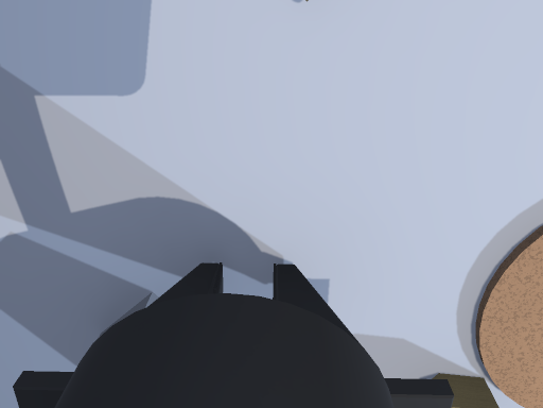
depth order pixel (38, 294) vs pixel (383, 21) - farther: pixel (38, 294)
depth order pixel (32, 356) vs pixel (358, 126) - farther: pixel (32, 356)
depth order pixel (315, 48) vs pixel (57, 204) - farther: pixel (57, 204)
